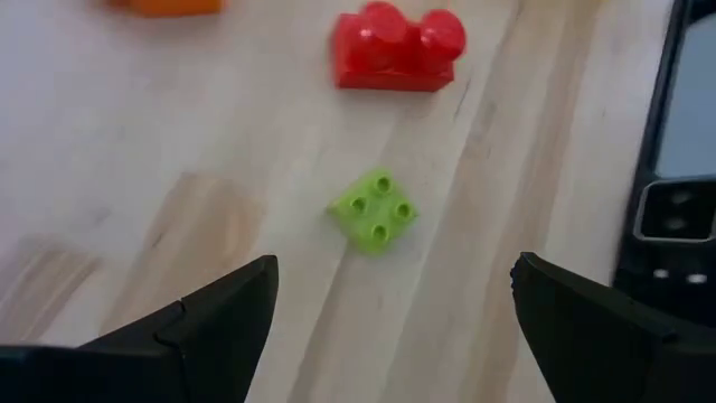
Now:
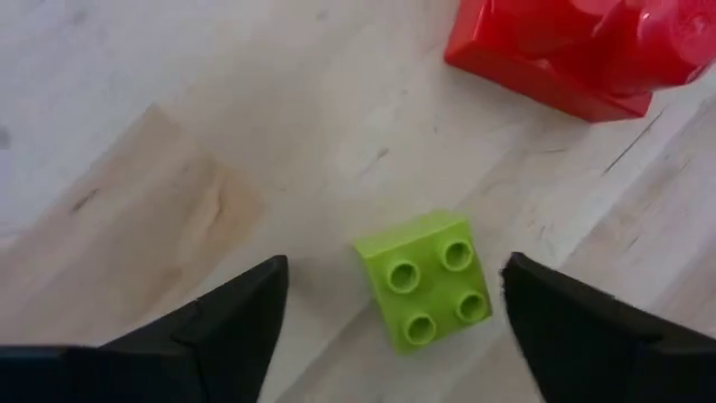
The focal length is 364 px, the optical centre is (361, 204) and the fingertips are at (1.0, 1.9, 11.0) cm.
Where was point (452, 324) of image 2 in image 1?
[398, 225]
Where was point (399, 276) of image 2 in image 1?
[357, 207]
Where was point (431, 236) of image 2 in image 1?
[366, 181]
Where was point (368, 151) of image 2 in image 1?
[314, 152]
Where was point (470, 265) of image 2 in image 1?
[394, 188]
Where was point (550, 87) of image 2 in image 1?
[400, 81]
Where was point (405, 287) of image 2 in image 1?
[362, 211]
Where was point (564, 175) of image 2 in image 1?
[431, 126]
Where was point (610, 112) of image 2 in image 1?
[438, 82]
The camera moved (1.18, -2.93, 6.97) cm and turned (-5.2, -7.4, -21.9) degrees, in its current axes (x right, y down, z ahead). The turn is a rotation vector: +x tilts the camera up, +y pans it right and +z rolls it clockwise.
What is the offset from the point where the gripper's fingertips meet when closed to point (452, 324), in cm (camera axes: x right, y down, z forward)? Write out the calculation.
Match in image 1: (398, 225)
Lens distortion: small
Corrected for the turn = (398, 225) rotated by (5.2, 7.4, 21.9) degrees = (441, 214)
Shift in y = 214 - 324 = -110 px
Pixels from centre = 214 - 204 = 10 px
Depth = (focal length · move down - pixels from centre · move ahead) / shift = (364 · (-2.93) - 10 · 6.97) / (-110) = (-1066.52 - 69.7) / (-110) = -1136.22 / (-110) = 10.3 cm
Right of the camera = (x - centre x) · depth / focal length = (452 - 361) · 10.3 / 364 = 2.6 cm
Down from the camera = (y - centre y) · depth / focal length = (324 - 204) · 10.3 / 364 = 3.4 cm
From the fingertips = (right, down, depth) - fingertips = (2.6, 3.4, 10.3) - (1.0, 1.9, 11.0) = (1.6, 1.5, -0.7) cm
Is that point where the fingertips would close? maybe
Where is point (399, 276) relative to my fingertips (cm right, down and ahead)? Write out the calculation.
Match in image 1: (357, 207)
Lens distortion: small
Corrected for the turn = (357, 207) rotated by (5.2, 7.4, 21.9) degrees = (409, 182)
Shift in y = 182 - 276 = -94 px
Pixels from centre = 182 - 204 = -22 px
Depth = (focal length · move down - pixels from centre · move ahead) / shift = (364 · (-2.93) - (-22) · 6.97) / (-94) = (-1066.52 - (-153.34)) / (-94) = -913.18 / (-94) = 9.7 cm
Right of the camera = (x - centre x) · depth / focal length = (399 - 361) · 9.7 / 364 = 1.0 cm
Down from the camera = (y - centre y) · depth / focal length = (276 - 204) · 9.7 / 364 = 1.9 cm
From the fingertips = (right, down, depth) - fingertips = (1.0, 1.9, 9.7) - (1.0, 1.9, 11.0) = (0.0, 0.0, -1.3) cm
Is that point where the fingertips would close? yes
